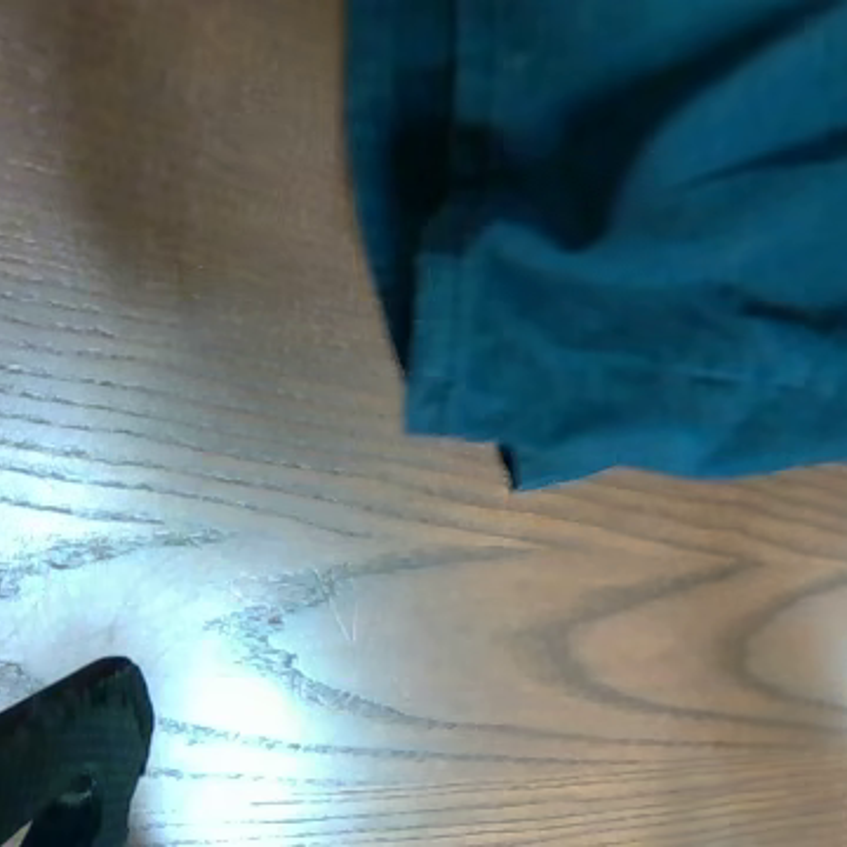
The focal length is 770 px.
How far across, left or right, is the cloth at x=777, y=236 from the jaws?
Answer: Right 10.1 cm
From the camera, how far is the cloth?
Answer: 28.7 cm
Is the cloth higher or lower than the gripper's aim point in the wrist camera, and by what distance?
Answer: Up 1.0 cm
